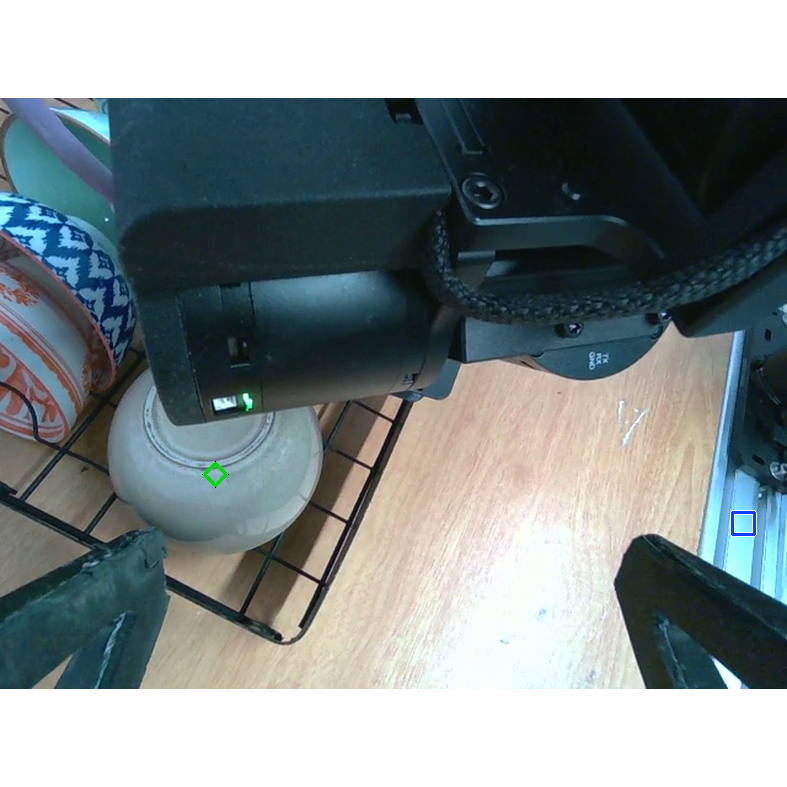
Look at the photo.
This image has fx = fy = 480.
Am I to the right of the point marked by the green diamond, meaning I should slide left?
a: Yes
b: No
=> a
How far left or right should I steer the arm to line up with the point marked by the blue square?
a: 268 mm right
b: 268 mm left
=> a
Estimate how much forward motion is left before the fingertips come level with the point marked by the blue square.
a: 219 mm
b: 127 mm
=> a
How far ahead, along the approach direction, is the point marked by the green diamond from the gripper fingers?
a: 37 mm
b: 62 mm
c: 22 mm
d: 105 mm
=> d
